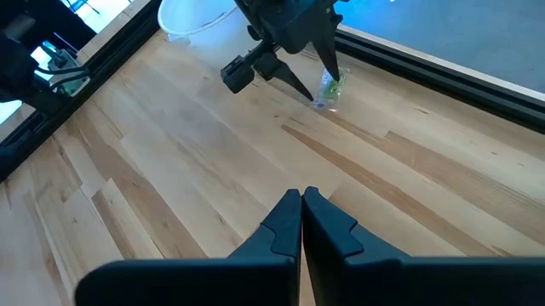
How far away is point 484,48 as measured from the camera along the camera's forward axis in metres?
1.204

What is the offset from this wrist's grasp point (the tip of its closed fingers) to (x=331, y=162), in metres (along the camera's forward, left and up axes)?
(0.215, -0.052, 0.007)

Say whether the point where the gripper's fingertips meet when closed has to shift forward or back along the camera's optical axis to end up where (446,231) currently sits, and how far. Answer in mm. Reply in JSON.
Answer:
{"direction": "forward", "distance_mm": 147}

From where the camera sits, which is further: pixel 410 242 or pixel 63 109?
pixel 63 109

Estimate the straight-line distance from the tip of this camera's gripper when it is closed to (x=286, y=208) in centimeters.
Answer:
2.7

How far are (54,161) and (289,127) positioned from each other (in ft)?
1.487

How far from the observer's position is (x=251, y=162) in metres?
0.361

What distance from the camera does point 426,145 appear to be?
296 millimetres

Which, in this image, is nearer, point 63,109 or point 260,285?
point 260,285

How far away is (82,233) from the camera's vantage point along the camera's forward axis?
1.329 ft

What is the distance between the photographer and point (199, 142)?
406 millimetres

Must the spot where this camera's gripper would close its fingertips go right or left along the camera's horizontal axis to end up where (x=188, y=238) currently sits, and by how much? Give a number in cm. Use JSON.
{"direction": "left", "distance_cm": 12.2}

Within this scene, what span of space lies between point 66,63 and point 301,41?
1.939 ft

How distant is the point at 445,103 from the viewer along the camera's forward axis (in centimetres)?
30.9

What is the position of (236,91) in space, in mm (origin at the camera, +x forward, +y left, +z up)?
(304, 46, 68)

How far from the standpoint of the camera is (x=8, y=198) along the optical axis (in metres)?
0.500

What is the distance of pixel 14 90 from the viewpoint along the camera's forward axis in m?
0.463

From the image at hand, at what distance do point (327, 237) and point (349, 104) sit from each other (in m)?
0.303

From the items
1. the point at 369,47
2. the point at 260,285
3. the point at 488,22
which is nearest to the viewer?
the point at 260,285

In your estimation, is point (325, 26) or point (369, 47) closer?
point (325, 26)

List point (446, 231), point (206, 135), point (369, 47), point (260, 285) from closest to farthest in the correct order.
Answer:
1. point (260, 285)
2. point (446, 231)
3. point (369, 47)
4. point (206, 135)

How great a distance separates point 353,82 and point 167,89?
12.57 inches

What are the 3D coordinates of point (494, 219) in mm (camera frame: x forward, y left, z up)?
(248, -196, -60)

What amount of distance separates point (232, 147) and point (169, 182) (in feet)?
0.344

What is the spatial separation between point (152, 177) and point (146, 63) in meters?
0.263

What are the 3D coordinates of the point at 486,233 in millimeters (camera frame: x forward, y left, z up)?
(246, -187, -72)

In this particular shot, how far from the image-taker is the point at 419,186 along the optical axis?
0.281 meters
